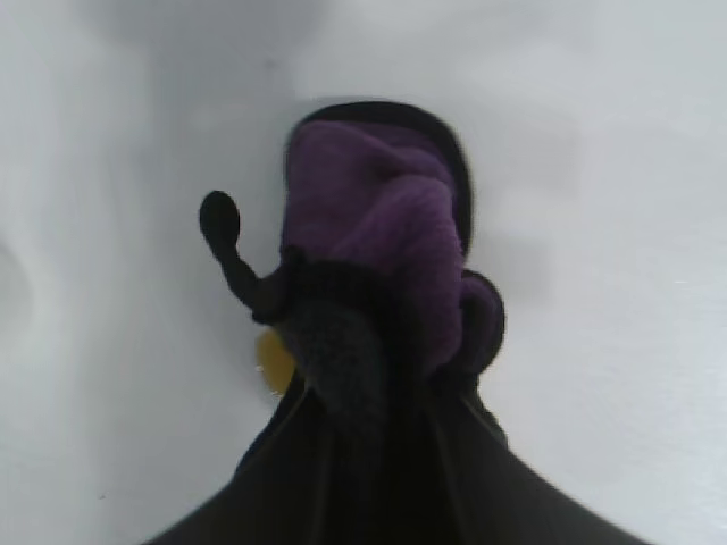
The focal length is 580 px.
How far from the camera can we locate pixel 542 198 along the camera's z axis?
0.195 m

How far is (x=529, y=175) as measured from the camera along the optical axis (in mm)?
195

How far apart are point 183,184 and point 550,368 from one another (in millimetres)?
150

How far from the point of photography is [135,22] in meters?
0.223

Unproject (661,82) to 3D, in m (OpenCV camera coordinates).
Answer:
(0.092, -0.056, 0.185)

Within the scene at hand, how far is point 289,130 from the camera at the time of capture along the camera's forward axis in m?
0.213

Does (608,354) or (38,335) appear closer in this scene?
(608,354)

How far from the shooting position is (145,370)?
23.4 cm

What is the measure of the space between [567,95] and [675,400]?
0.347ft

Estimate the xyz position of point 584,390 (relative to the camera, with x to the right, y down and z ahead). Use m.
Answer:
(0.073, 0.044, 0.198)

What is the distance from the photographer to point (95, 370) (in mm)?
240

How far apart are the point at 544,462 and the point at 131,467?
0.531ft

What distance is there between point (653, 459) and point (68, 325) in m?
0.225

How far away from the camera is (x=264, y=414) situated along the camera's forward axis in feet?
0.738

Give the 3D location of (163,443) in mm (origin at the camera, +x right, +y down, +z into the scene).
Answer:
(-82, 74, 235)

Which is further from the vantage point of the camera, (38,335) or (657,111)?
(38,335)

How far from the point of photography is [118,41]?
22.5 centimetres

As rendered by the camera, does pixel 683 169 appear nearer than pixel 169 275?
Yes

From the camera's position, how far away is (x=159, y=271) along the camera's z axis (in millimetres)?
229

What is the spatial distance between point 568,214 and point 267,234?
10.7 centimetres

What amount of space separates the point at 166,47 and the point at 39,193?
80mm
